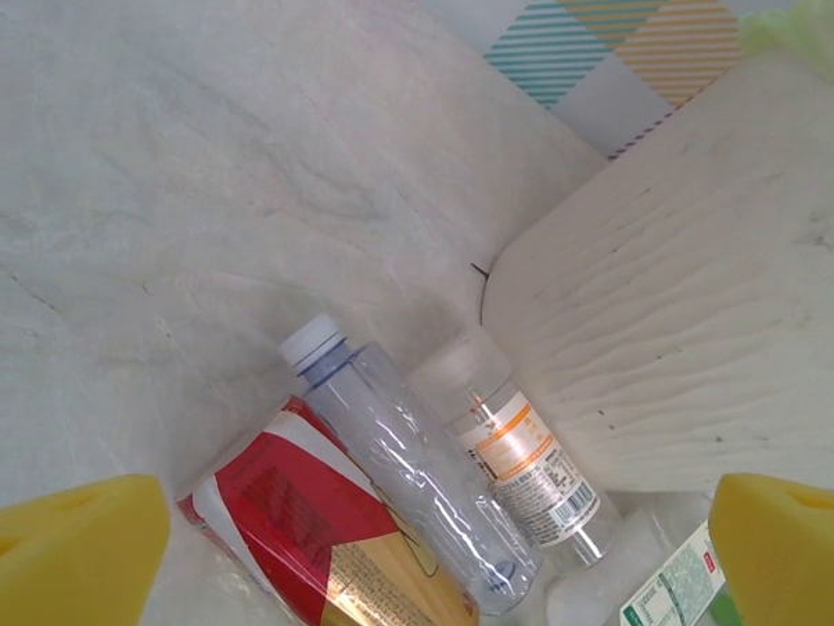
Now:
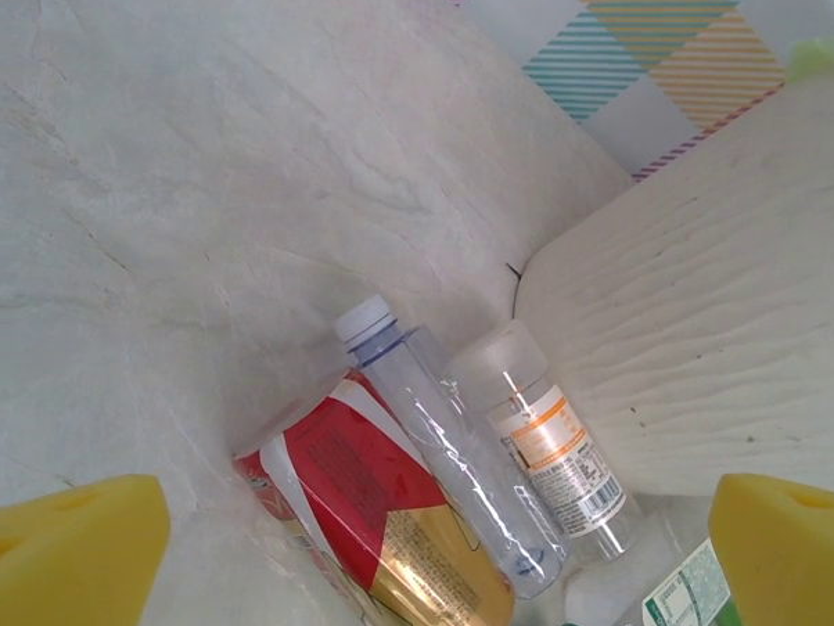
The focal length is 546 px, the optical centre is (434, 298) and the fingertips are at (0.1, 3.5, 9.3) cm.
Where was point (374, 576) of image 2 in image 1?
[322, 614]
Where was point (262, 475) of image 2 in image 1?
[198, 519]
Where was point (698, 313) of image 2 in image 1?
[656, 312]
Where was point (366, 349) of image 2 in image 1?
[314, 372]
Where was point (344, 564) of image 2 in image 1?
[289, 604]
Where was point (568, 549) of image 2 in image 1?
[539, 560]
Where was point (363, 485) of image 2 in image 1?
[305, 521]
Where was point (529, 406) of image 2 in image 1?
[493, 415]
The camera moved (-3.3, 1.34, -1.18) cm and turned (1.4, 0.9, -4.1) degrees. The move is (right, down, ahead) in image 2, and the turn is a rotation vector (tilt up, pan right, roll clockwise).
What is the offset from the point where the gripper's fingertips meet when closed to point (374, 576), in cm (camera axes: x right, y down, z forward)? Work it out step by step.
Match in image 1: (322, 614)
Lens distortion: small
Corrected for the turn = (322, 614) rotated by (-1.4, -0.9, 4.1) degrees = (288, 624)
Parallax in x = 288 - 374 = -86 px
Pixels from centre = 288 - 434 = -146 px
Depth = (focal length * move right - pixels from centre * move ahead) / parallax = (546 * (-3.3) - (-146) * (-1.18)) / (-86) = (-1801.8 - 172.28) / (-86) = -1974.08 / (-86) = 23.0 cm
Right of the camera = (x - centre x) * depth / focal length = (374 - 434) * 23.0 / 546 = -2.5 cm
Down from the camera = (y - centre y) * depth / focal length = (576 - 298) * 23.0 / 546 = 11.7 cm
Offset = (right, down, depth) - fingertips = (-2.5, 11.7, 23.0) - (0.1, 3.5, 9.3) = (-2.6, 8.2, 13.7) cm
Between the fingers? no
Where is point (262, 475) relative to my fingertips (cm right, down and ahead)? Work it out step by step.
Match in image 1: (198, 519)
Lens distortion: small
Corrected for the turn = (198, 519) rotated by (-1.4, -0.9, 4.1) degrees = (169, 518)
Parallax in x = 169 - 262 = -93 px
Pixels from centre = 169 - 434 = -265 px
Depth = (focal length * move right - pixels from centre * move ahead) / parallax = (546 * (-3.3) - (-265) * (-1.18)) / (-93) = (-1801.8 - 312.7) / (-93) = -2114.5 / (-93) = 22.7 cm
Right of the camera = (x - centre x) * depth / focal length = (262 - 434) * 22.7 / 546 = -7.2 cm
Down from the camera = (y - centre y) * depth / focal length = (475 - 298) * 22.7 / 546 = 7.4 cm
Offset = (right, down, depth) - fingertips = (-7.2, 7.4, 22.7) - (0.1, 3.5, 9.3) = (-7.3, 3.9, 13.4) cm
Between the fingers? no
